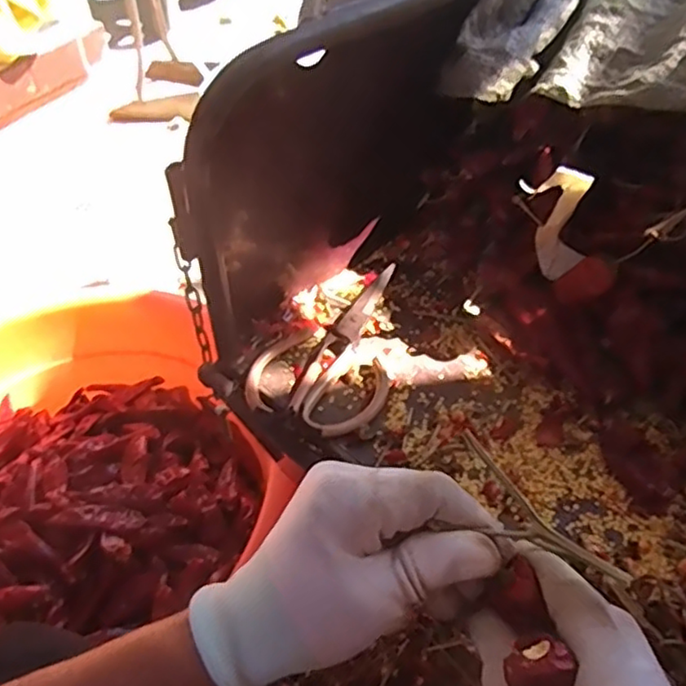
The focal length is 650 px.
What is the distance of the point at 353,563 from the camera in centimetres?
24.9

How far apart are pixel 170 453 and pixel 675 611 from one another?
633mm

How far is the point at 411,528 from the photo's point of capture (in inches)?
10.20

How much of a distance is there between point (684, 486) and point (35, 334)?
2.703 ft

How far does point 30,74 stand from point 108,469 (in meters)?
0.934

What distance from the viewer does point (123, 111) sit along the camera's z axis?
1.758 m

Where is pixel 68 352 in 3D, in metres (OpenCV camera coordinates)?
(-0.398, 0.017, 0.942)

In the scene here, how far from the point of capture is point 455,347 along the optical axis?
54.0cm

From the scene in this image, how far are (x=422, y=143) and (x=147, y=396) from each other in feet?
1.800

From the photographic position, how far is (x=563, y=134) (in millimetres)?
576

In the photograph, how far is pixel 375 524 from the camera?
254 millimetres

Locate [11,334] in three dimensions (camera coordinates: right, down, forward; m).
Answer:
(-0.461, -0.008, 0.901)

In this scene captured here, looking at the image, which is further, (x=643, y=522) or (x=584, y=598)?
(x=643, y=522)

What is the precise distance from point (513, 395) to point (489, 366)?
0.112 ft

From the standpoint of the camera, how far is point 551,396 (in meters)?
0.499

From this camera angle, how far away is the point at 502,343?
1.716 ft

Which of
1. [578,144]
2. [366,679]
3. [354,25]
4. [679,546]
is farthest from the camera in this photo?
[366,679]

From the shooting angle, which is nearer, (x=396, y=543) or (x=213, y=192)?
(x=396, y=543)

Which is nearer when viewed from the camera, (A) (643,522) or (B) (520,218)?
(A) (643,522)

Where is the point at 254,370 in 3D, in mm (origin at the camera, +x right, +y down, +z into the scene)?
(-70, 24, 511)

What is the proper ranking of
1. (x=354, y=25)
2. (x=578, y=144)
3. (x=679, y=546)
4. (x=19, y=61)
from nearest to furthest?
(x=679, y=546)
(x=354, y=25)
(x=578, y=144)
(x=19, y=61)

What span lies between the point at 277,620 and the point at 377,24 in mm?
410

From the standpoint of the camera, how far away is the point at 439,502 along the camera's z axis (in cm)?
25.8
